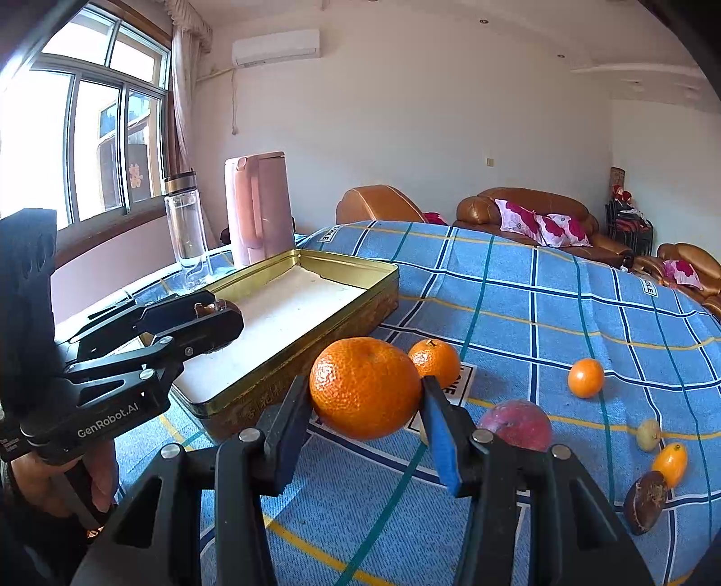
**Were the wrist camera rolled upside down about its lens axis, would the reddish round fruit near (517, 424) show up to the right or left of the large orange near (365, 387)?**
left

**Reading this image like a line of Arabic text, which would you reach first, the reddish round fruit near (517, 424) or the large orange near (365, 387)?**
the reddish round fruit

